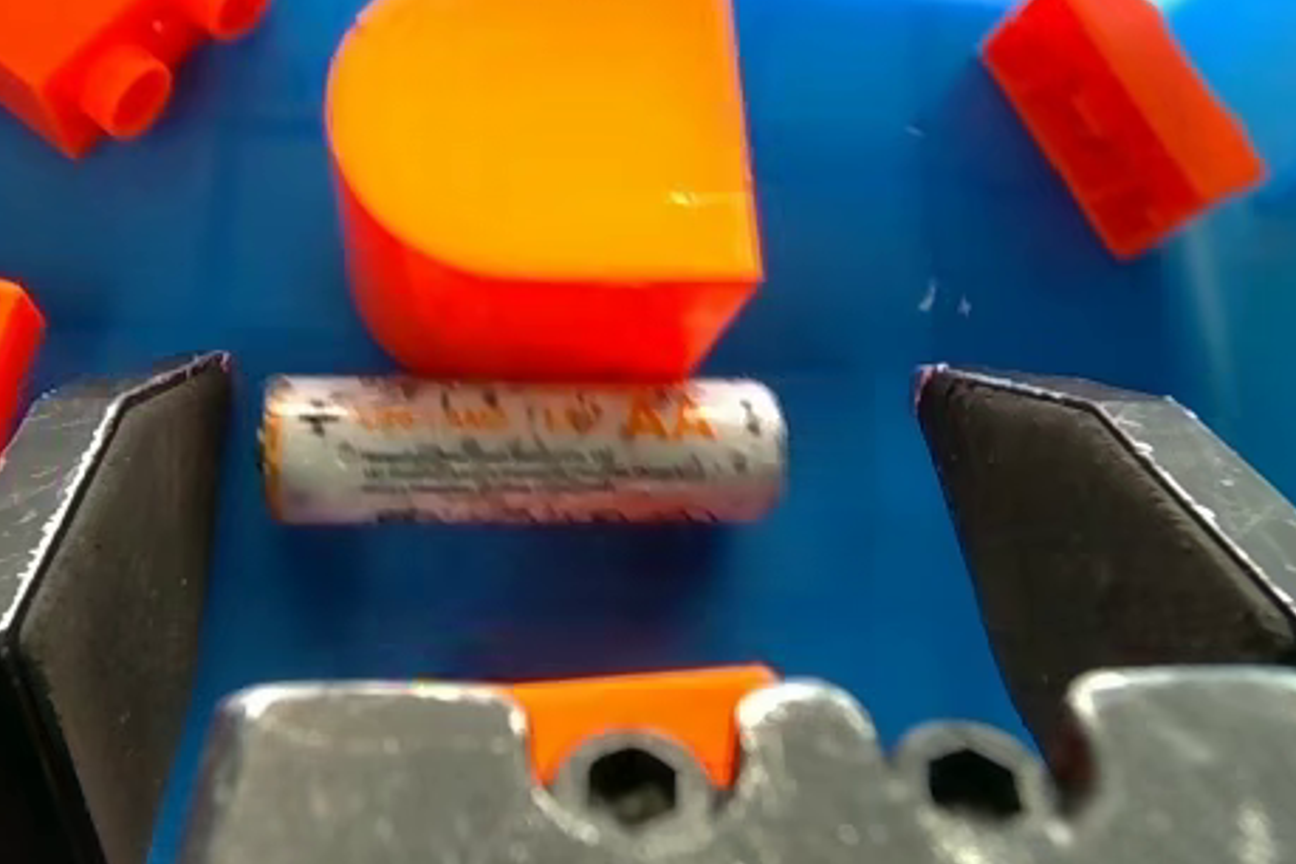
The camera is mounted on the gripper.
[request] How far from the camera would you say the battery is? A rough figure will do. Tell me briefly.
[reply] Estimated at 106 mm.
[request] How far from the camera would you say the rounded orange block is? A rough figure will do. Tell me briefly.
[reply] Estimated at 95 mm.
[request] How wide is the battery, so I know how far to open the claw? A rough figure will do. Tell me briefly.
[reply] 13 mm, roughly.
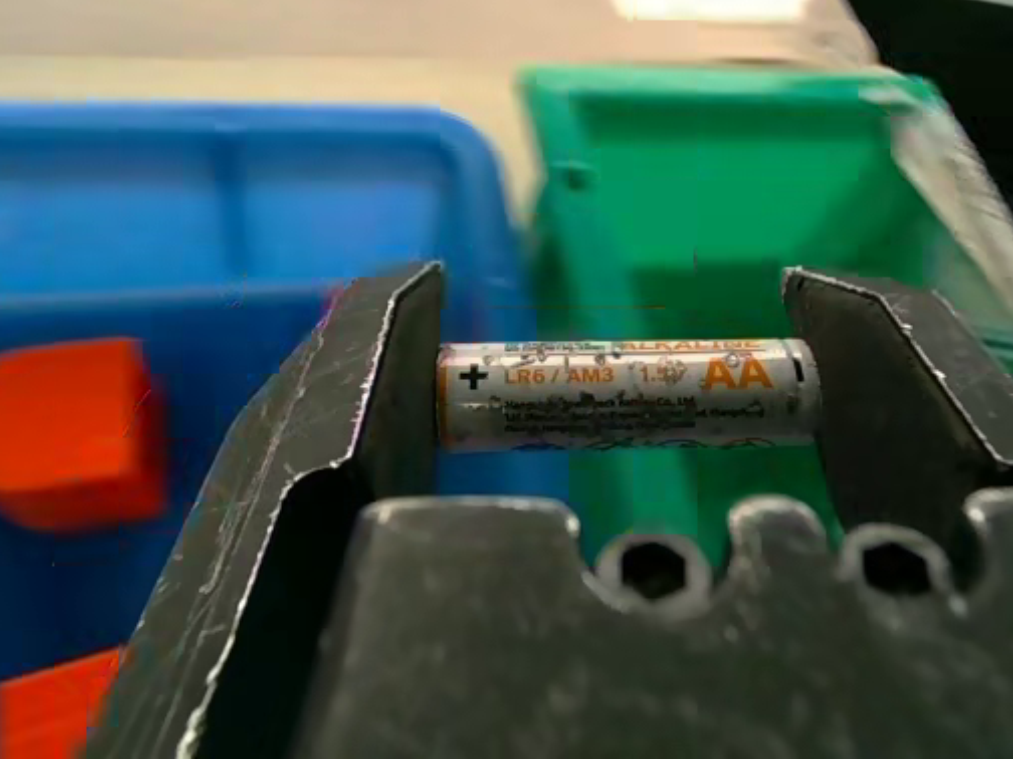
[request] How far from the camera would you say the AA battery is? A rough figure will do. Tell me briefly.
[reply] Estimated at 97 mm.
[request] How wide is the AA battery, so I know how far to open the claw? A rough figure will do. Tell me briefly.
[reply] 13 mm, roughly.
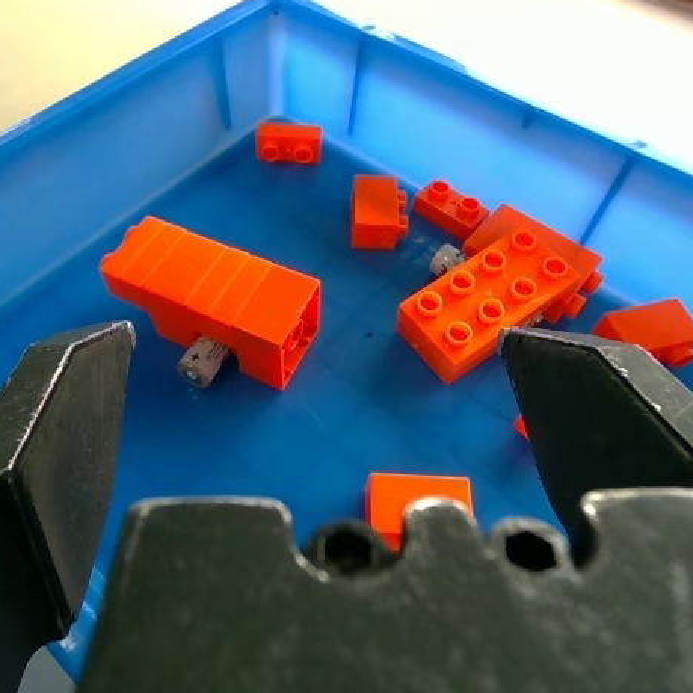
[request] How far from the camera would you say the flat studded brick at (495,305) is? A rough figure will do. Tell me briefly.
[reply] Estimated at 211 mm.
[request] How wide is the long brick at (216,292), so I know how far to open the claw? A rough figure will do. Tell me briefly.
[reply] 40 mm, roughly.
